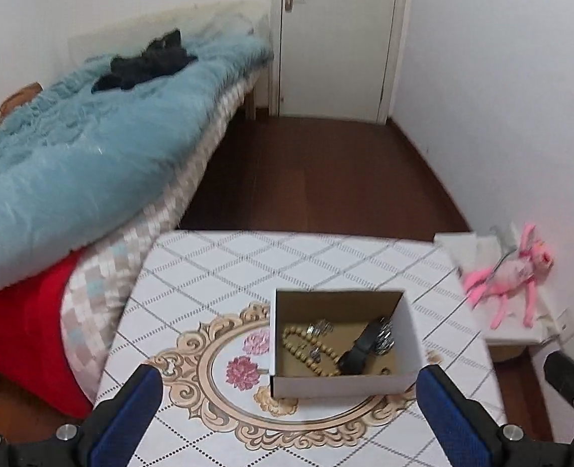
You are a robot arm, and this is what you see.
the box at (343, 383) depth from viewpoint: 30.4 centimetres.
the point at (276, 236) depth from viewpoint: 56.0 centimetres.
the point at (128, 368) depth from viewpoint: 34.9 centimetres.
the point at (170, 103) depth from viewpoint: 73.6 centimetres.
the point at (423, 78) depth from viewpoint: 162.7 centimetres.
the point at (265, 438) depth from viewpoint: 29.6 centimetres.
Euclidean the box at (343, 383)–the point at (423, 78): 192.2 centimetres.
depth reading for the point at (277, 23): 182.2 centimetres.
